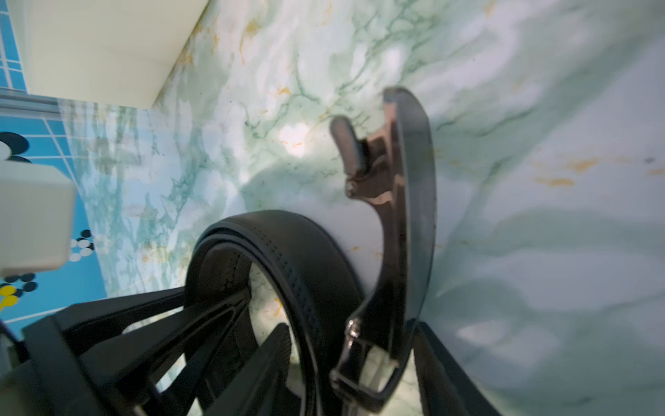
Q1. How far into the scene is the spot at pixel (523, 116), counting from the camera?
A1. Approximately 7.1 centimetres.

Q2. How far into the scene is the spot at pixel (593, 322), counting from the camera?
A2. Approximately 6.8 centimetres.

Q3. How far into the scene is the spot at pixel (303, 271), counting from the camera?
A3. Approximately 9.4 centimetres.

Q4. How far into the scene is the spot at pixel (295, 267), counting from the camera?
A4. Approximately 9.3 centimetres.

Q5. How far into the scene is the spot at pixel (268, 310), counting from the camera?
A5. Approximately 15.8 centimetres.

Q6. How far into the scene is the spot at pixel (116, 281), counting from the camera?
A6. Approximately 40.3 centimetres.

